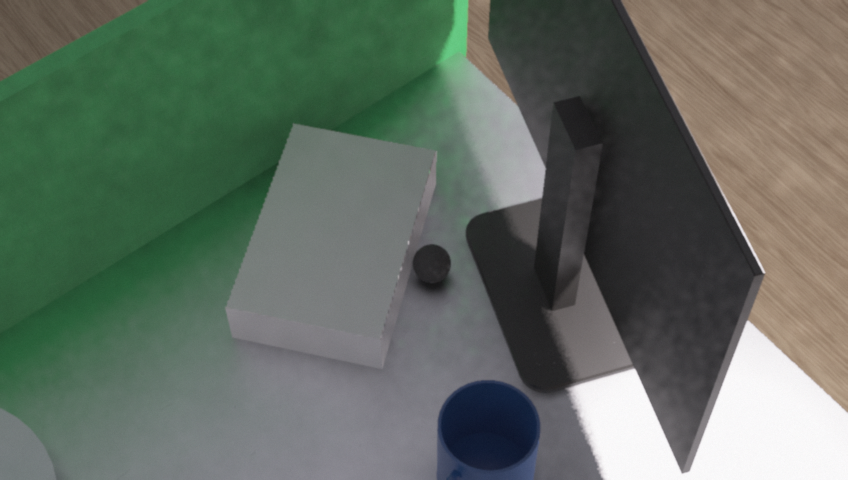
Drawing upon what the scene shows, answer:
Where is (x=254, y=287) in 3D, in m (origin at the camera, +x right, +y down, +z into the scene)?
(-0.167, 0.047, 1.371)

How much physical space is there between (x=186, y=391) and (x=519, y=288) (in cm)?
35.1

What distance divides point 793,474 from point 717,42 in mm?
1301

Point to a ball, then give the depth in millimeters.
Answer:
[431,263], 1413 millimeters

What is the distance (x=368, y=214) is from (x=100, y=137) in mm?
280

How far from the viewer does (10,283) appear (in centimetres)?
136.7

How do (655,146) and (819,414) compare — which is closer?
(655,146)

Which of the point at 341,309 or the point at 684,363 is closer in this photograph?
the point at 684,363

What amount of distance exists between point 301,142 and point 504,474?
1.465ft

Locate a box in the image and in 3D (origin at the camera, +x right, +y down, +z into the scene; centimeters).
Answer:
(333, 246), at (-9.1, 0.7, 139.7)

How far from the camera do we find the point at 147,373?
1386 millimetres

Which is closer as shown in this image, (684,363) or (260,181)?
(684,363)

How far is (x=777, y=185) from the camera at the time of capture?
230.4 cm

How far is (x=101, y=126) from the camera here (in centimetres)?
129.7

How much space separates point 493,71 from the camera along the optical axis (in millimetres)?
2442

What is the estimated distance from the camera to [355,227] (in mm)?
1410

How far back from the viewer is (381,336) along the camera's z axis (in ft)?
4.40

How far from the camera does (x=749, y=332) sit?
4.625 feet

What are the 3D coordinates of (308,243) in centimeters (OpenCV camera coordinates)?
(-11.6, 0.4, 139.9)
